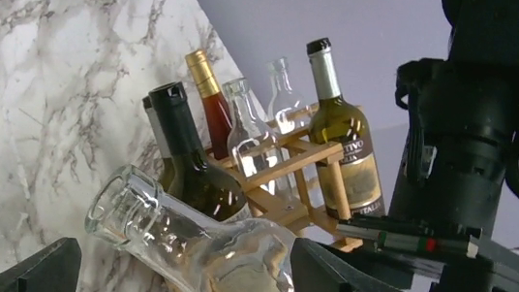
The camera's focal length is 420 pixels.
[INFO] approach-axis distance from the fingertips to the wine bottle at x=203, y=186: 15.6 cm
